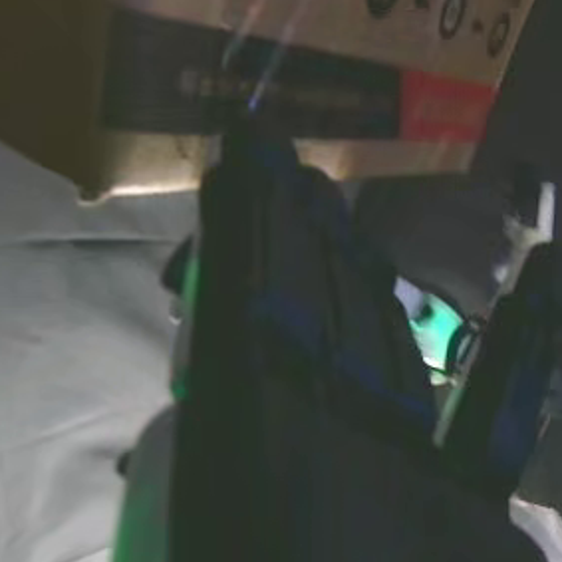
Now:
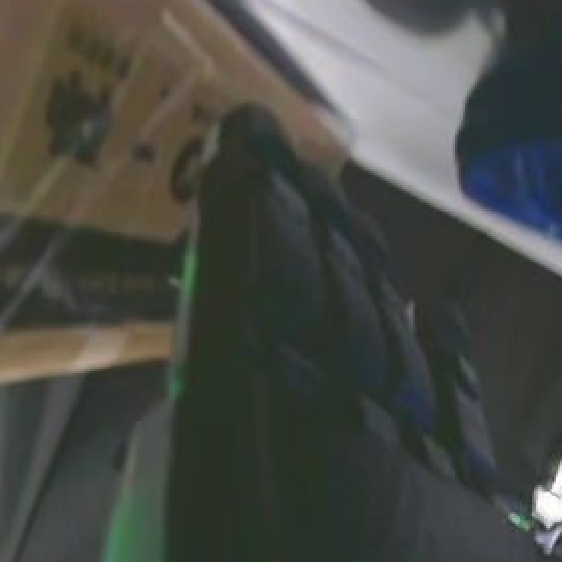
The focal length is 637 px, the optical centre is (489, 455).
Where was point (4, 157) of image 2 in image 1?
out of view
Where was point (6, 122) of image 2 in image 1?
out of view
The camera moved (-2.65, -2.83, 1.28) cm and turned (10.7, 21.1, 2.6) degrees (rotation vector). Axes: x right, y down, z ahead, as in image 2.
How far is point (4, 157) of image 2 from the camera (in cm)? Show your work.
Same point in image 1: out of view, so can't triangulate
Depth by eye ≈ 13.0 cm
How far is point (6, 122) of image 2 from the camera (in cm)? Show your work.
Same point in image 1: out of view, so can't triangulate
Depth by eye ≈ 12.6 cm
